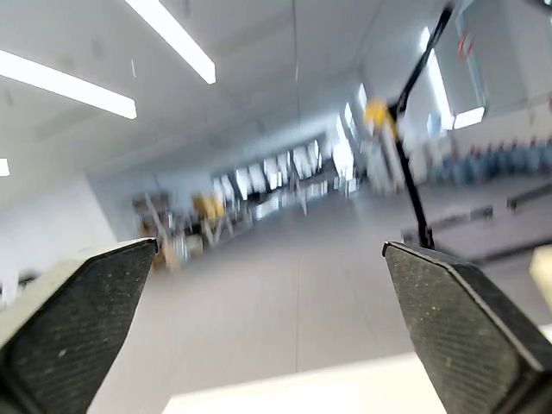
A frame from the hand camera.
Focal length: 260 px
The distance from the camera to the spot at pixel (345, 379) is 451 mm.
As far as I can tell, the spot at pixel (125, 264) is 76 mm from the camera.
The real-world distance between the spot at pixel (125, 264) and the spot at pixel (93, 364) is approximately 26 mm.
The depth of the spot at pixel (93, 364) is 64 mm.
Weighing the spot at pixel (405, 284) against the spot at pixel (91, 358) for camera distance, the nearer is the spot at pixel (91, 358).
The estimated depth of the spot at pixel (433, 368) from the camera is 73 mm.
The vector from the spot at pixel (118, 288) to the spot at pixel (405, 284) has a length of 86 mm.
The z-distance from the camera to the spot at pixel (118, 288) is 73 mm.
